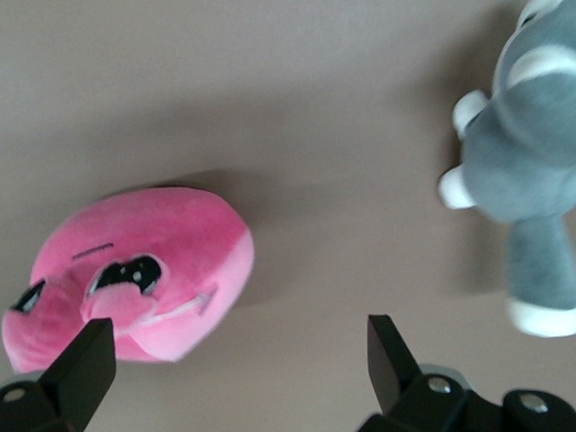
For alignment with the pink toy at [154, 260], what lateral step should the arm take? [centimetres] left 6.4 cm
After going 9 cm forward, am I still short of the pink toy at [154, 260]? Answer yes or no. yes
